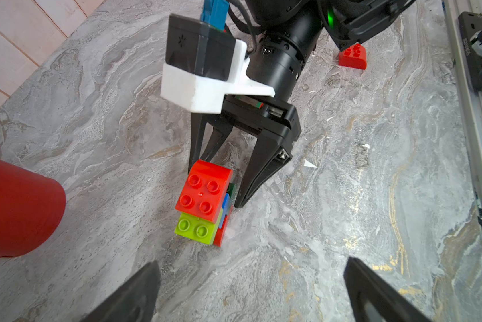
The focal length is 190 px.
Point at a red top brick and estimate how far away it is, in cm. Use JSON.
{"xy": [204, 188], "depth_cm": 15.5}
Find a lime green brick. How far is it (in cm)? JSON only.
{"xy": [195, 228], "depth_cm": 15.9}
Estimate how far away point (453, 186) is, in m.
0.261
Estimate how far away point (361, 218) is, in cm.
24.2
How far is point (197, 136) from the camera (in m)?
0.193
